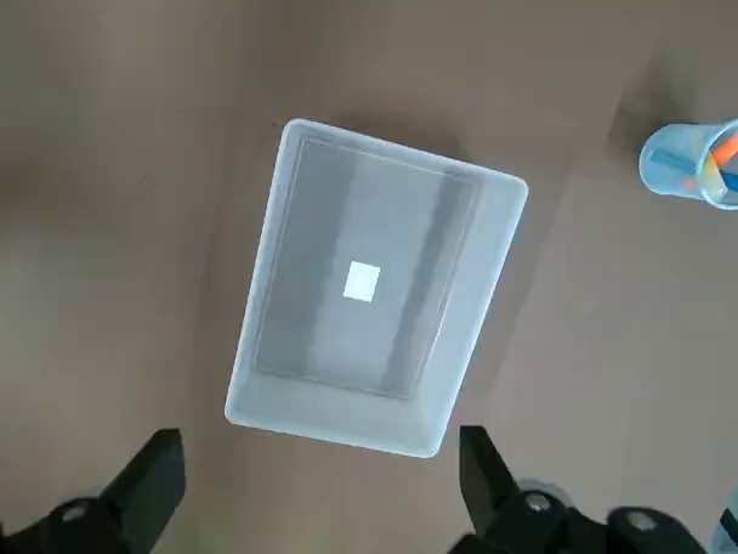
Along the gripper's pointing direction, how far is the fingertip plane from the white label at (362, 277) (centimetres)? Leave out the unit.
41.9
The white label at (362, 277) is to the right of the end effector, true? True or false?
True
